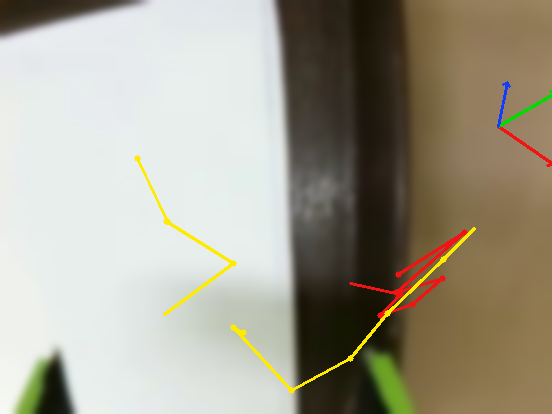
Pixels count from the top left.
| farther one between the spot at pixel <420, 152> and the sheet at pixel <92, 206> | The sheet at pixel <92, 206>. |
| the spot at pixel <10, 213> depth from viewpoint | 22 centimeters. |
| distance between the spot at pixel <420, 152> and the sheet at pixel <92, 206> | 12 centimeters. |
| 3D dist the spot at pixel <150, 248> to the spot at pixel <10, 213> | 8 centimeters. |
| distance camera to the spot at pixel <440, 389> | 17 centimeters. |
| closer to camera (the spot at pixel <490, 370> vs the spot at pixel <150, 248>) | The spot at pixel <490, 370>. |
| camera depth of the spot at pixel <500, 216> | 16 centimeters. |
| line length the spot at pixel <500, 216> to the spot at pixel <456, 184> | 2 centimeters. |
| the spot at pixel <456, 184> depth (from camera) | 16 centimeters. |
